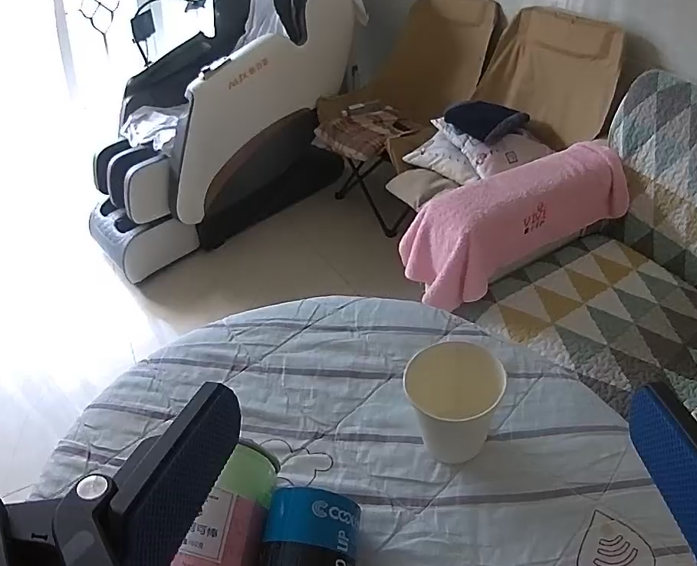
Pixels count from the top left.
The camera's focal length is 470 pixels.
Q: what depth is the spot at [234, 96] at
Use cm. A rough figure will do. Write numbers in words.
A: one hundred fifty-nine centimetres
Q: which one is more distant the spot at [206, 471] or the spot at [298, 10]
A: the spot at [298, 10]
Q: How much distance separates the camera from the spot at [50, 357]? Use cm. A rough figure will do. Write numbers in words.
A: one hundred fifty centimetres
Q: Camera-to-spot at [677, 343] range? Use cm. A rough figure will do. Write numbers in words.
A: eighty-four centimetres
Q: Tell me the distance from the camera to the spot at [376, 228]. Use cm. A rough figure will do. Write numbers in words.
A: one hundred ninety-five centimetres
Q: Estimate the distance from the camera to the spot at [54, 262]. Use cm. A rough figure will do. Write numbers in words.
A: one hundred ninety-six centimetres
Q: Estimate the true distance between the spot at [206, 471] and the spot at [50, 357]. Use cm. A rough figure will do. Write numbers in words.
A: one hundred eighty centimetres
